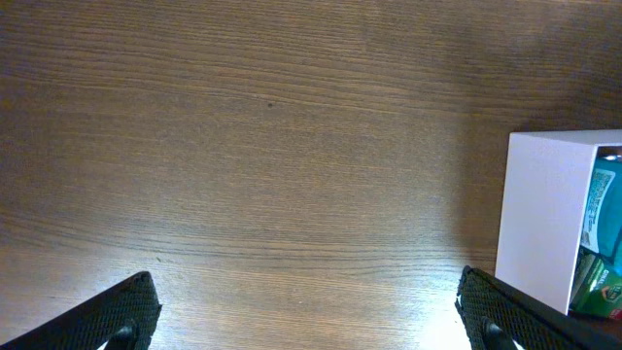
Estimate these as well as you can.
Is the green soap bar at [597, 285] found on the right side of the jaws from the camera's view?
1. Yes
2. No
1
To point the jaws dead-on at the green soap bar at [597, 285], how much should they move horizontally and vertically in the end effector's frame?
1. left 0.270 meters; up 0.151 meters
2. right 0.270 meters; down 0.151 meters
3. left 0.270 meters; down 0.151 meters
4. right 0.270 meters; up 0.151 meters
2
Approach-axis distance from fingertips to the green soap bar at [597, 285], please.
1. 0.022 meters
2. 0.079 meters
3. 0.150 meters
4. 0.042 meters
3
